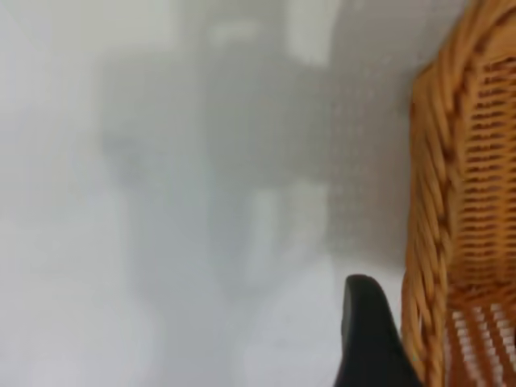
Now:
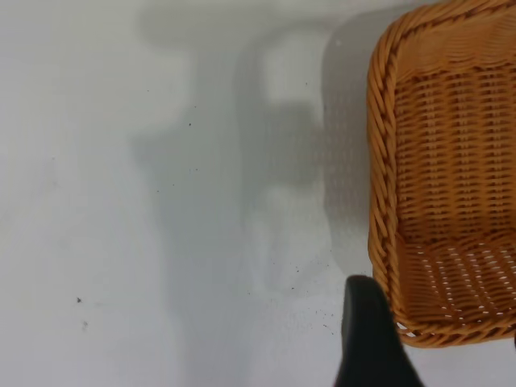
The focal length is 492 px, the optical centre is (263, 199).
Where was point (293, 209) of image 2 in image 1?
[283, 237]
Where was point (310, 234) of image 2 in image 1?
[303, 268]
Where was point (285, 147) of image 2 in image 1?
[274, 155]
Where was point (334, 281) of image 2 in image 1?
[333, 326]
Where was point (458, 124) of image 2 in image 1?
out of view
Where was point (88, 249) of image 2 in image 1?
out of view
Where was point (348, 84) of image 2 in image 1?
[368, 70]
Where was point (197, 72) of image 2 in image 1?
[149, 45]
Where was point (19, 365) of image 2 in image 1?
out of view
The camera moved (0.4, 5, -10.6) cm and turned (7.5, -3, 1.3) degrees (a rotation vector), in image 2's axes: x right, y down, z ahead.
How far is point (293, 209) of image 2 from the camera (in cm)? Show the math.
Same point in image 1: (283, 237)
Lens distortion: small
With the camera's turn undone = (283, 237) rotated by (-7.5, 3, -1.3) degrees = (311, 302)
Shift in y = 302 − 209 = 93 px
Pixels from centre = 302 − 199 = 103 px
Depth = (focal length × move down − pixels from centre × move ahead) ÷ shift = (492 × 5 − 103 × (-10.6)) ÷ 93 = (2460 − (-1091.8)) ÷ 93 = 3551.8 ÷ 93 = 38.2 cm
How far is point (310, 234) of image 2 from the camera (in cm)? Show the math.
Same point in image 1: (303, 268)
Lens distortion: small
With the camera's turn undone = (303, 268) rotated by (-7.5, 3, -1.3) degrees = (333, 335)
Shift in y = 335 − 234 = 101 px
Pixels from centre = 335 − 199 = 136 px
Depth = (focal length × move down − pixels from centre × move ahead) ÷ shift = (492 × 5 − 136 × (-10.6)) ÷ 101 = (2460 − (-1441.6)) ÷ 101 = 3901.6 ÷ 101 = 38.6 cm
